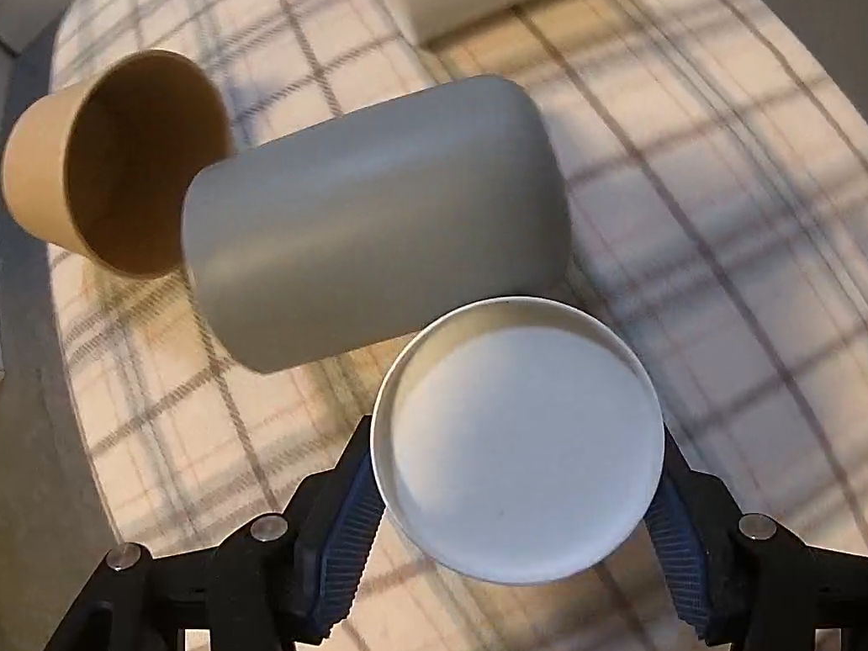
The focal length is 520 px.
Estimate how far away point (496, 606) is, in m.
0.156
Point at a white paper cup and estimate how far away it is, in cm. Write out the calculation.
Pixel: (518, 428)
Opposite edges: (371, 440), (664, 440)
Span in the image = 664 - 371 = 293 px
True span ~ 5.3 cm
Depth = focal length * true span / span in the image = 520 * 5.3 / 293 = 9.4 cm
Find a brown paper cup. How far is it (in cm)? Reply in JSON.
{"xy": [102, 159], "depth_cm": 18.8}
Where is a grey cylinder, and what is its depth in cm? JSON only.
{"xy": [341, 235], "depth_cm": 11.9}
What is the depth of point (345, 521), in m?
0.079
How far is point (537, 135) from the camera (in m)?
0.128
